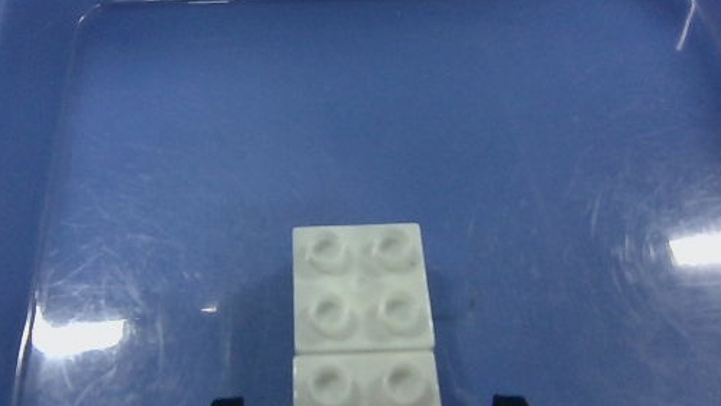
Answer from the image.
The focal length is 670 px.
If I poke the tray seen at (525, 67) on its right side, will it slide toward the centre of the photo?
Yes
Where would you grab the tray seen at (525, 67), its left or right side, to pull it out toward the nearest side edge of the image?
Right
